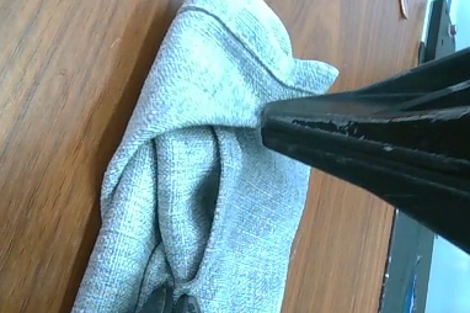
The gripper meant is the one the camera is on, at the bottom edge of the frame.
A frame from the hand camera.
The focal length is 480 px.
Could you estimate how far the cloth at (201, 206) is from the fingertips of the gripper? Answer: 31 millimetres from the fingertips.
